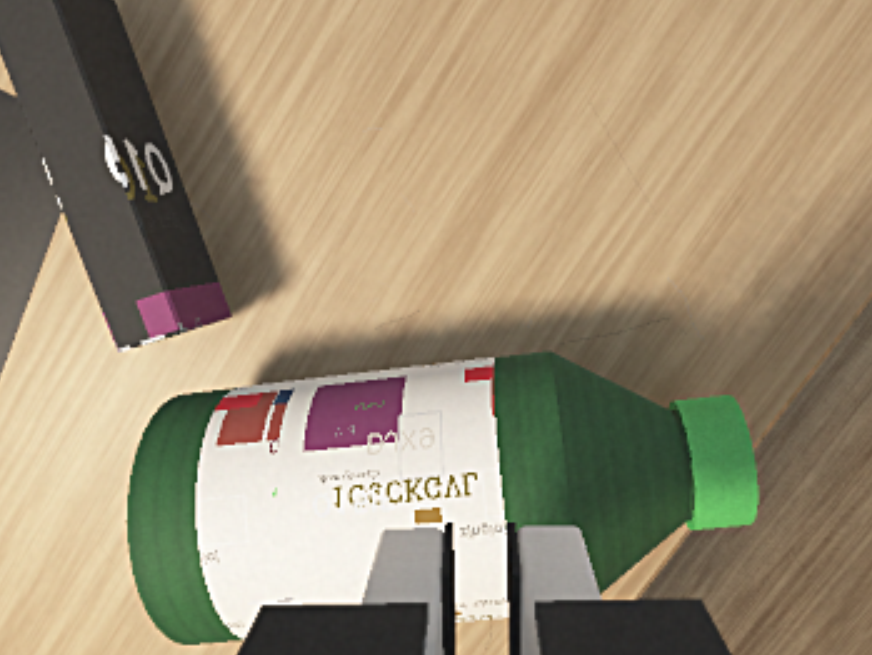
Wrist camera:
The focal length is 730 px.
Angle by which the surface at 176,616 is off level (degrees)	25
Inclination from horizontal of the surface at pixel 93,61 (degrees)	89
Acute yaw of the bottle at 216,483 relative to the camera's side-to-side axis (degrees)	8
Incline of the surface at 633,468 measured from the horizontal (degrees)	38
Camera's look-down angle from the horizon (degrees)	80
